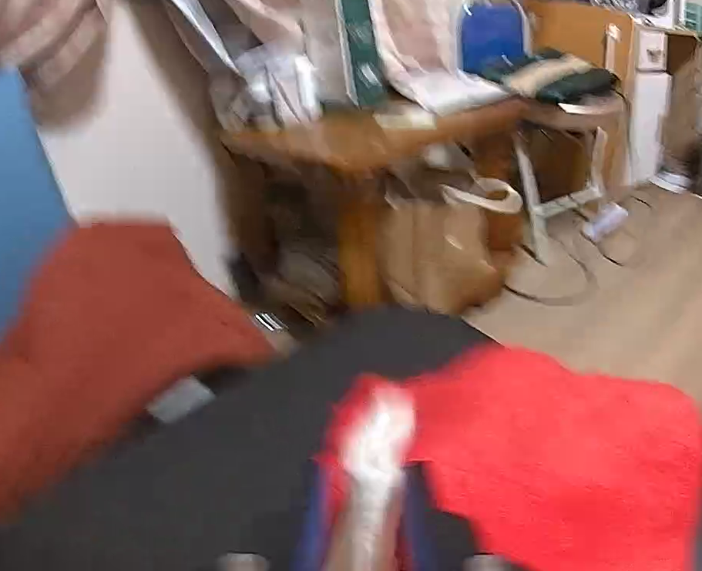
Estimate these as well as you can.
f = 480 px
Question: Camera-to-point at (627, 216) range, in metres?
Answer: 1.455 m

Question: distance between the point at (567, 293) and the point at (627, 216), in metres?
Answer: 0.575 m

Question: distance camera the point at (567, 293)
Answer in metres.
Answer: 1.153 m

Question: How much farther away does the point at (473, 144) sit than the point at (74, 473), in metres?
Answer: 0.656 m

